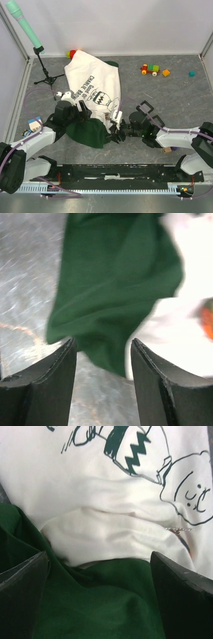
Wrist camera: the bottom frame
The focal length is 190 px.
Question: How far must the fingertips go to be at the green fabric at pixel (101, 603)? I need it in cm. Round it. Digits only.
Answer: 7

